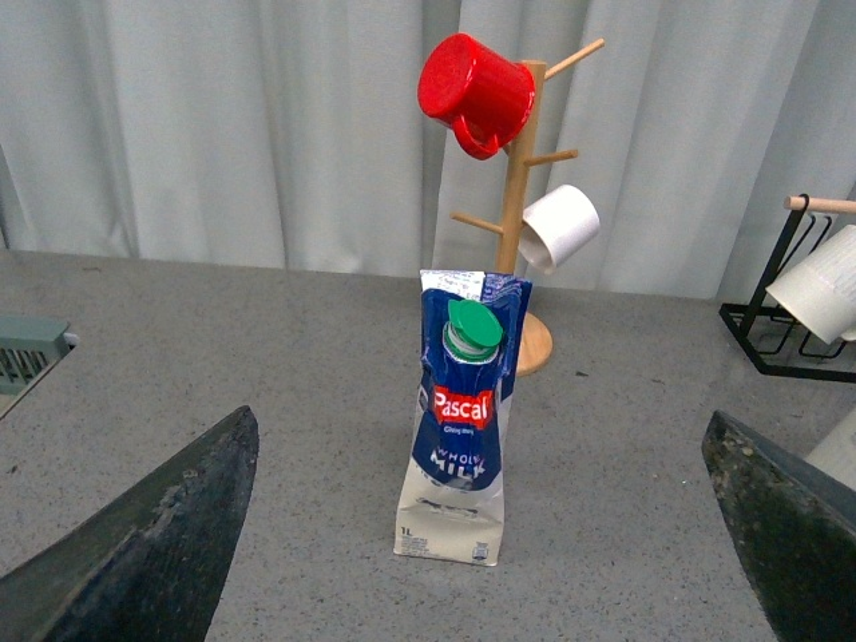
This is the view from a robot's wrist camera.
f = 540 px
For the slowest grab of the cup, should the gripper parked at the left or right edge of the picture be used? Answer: Left.
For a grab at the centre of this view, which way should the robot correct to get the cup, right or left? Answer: Right.
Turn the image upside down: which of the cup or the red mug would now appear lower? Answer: The red mug.
